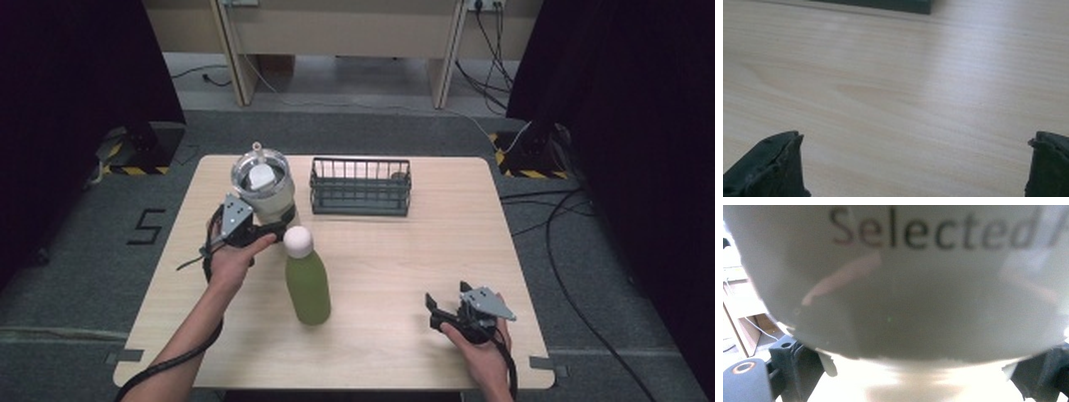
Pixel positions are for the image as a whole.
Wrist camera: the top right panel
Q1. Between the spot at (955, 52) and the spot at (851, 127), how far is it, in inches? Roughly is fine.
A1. Roughly 4 in.

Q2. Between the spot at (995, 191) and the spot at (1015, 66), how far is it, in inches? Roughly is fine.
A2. Roughly 5 in.

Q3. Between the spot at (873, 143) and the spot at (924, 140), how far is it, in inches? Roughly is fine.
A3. Roughly 1 in.

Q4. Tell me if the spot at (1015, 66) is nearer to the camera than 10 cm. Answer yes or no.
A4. no

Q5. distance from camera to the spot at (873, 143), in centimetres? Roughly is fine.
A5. The spot at (873, 143) sits about 17 cm away.

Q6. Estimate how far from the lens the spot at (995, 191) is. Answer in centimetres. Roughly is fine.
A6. It's about 15 cm away.

